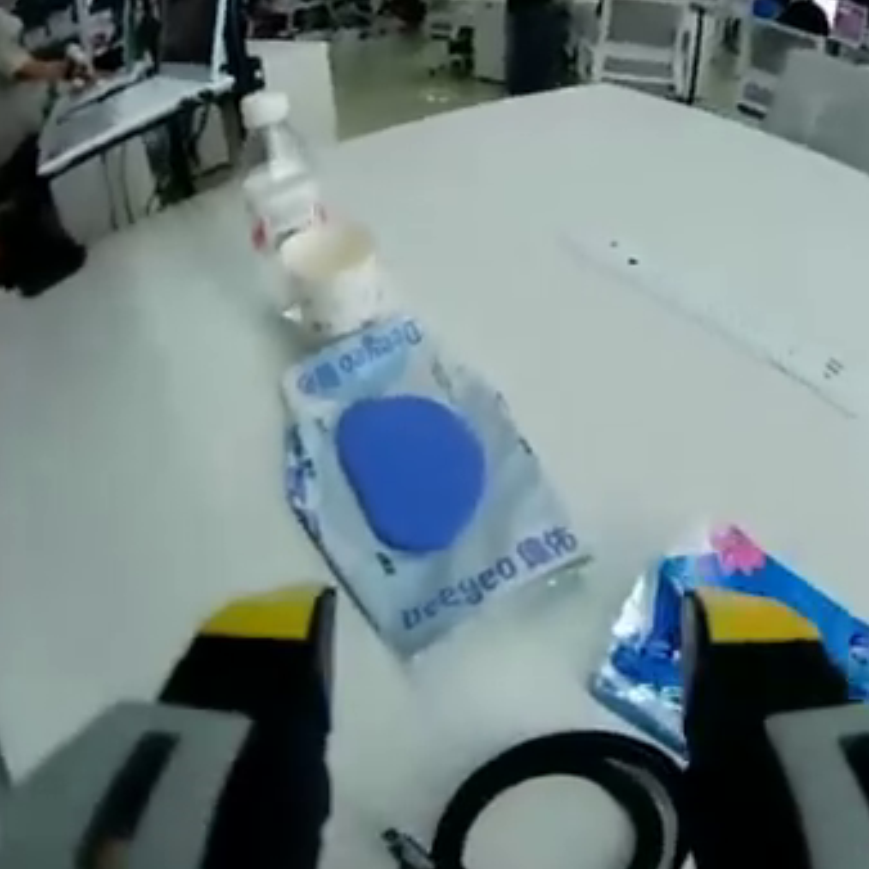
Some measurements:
**From the camera's view, does putting your hand on the left side of the paper cup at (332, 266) and pushing move the paper cup toward the white power strip?**
yes

**Seen from the camera, in which direction would pushing the paper cup sideways first bring it nearer to the white power strip: right or left?**
right

